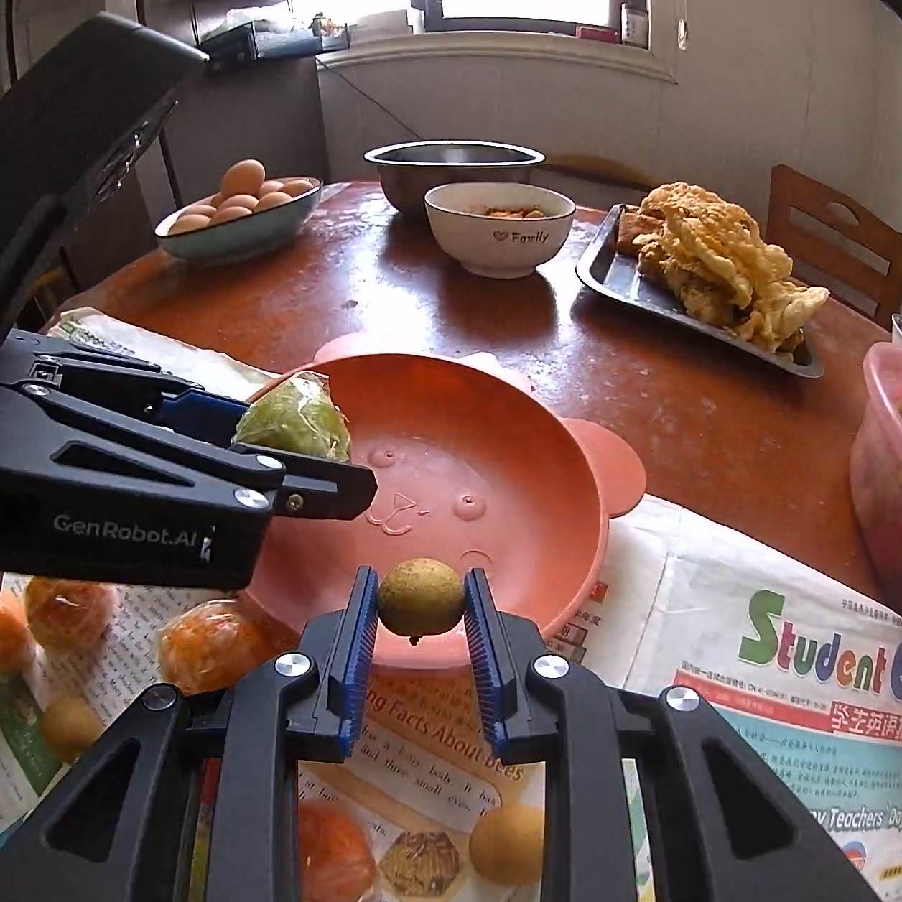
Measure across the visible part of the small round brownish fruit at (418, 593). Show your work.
Physical span: about 2.1 cm
Opposite edges: (406, 561), (435, 635)
Span in the image = sqrt((435 - 406)^2 + (635 - 561)^2) = 79 px
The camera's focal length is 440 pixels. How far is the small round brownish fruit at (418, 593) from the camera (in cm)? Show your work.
Depth = focal length * physical span / span in the image = 440 * 2.1 / 79 = 11.7 cm
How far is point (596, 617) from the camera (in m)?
0.142
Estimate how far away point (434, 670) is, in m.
0.111
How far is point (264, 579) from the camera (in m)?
0.140
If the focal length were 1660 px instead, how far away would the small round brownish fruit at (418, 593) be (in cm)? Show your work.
Depth = focal length * physical span / span in the image = 1660 * 2.1 / 79 = 44.1 cm
